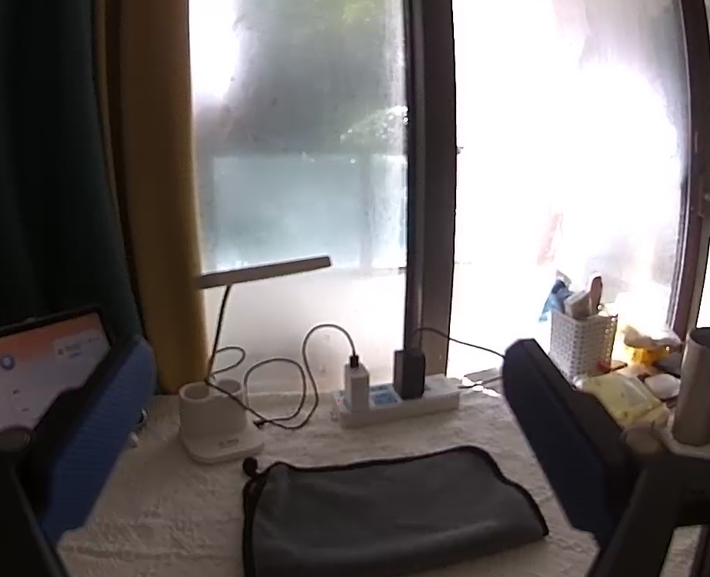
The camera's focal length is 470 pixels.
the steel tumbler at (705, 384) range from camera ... 48.2 cm
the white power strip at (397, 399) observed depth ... 69.0 cm
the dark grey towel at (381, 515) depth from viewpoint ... 46.7 cm
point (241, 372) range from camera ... 81.8 cm
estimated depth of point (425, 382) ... 69.1 cm
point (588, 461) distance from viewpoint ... 7.6 cm
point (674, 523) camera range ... 5.5 cm
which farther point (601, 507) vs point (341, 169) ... Point (341, 169)
